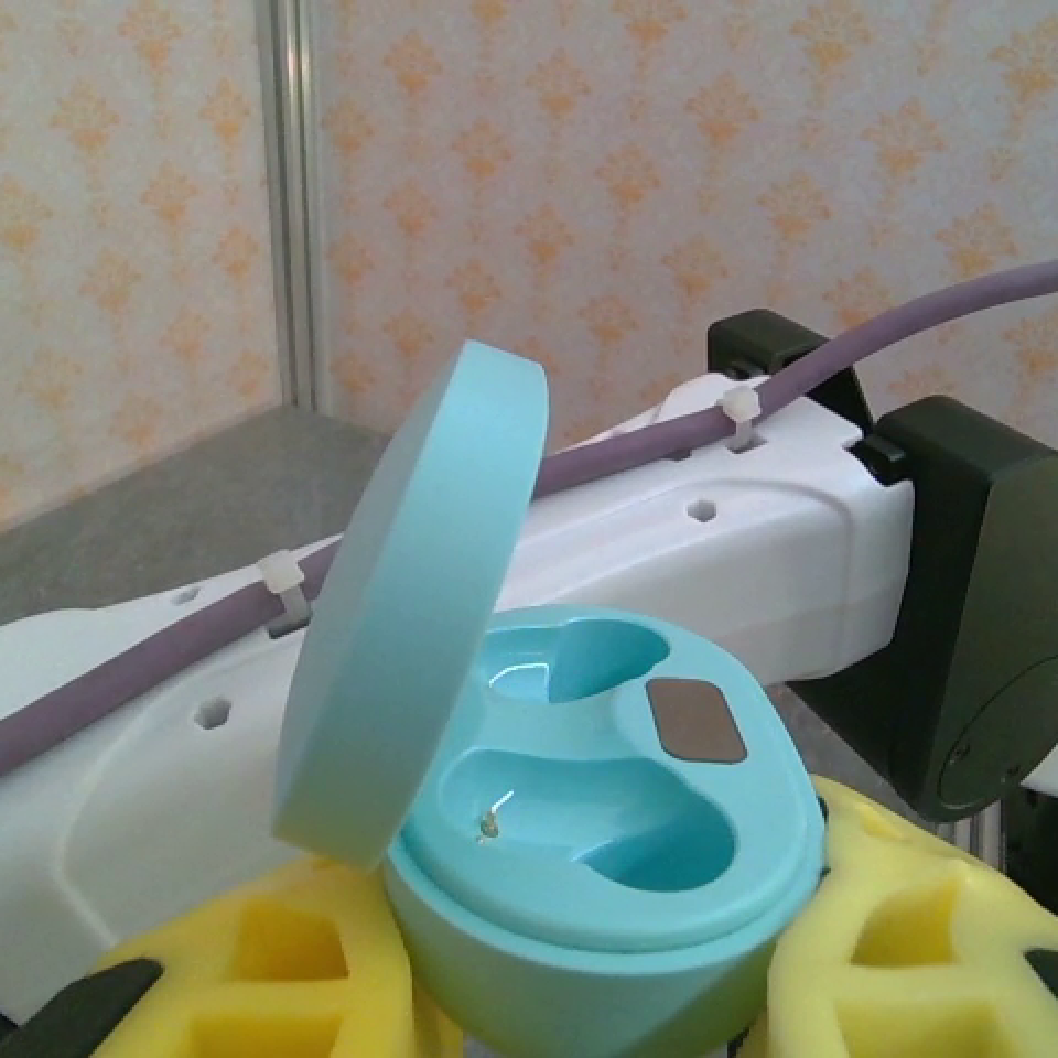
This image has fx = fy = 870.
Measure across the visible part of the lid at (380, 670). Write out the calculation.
Physical size ≈ 4.4 cm
Edges: (313, 851), (500, 352)
Size in pixels = √((500 − 313)² + (851 − 352)²) = 533 px
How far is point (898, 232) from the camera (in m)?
0.666
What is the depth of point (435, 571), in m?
0.061
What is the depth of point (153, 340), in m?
0.771
